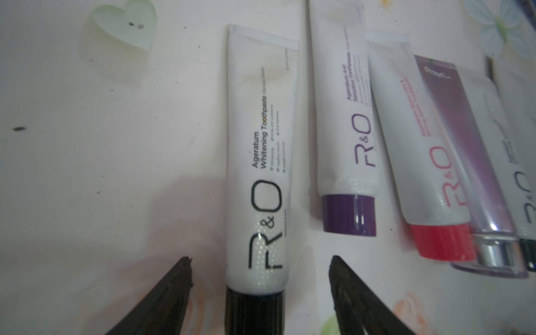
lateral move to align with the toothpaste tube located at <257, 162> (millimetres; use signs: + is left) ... 3
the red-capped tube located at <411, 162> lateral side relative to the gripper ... right
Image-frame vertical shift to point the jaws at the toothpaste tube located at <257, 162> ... up
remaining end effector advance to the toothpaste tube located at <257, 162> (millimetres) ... 20
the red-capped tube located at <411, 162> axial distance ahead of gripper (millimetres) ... 48
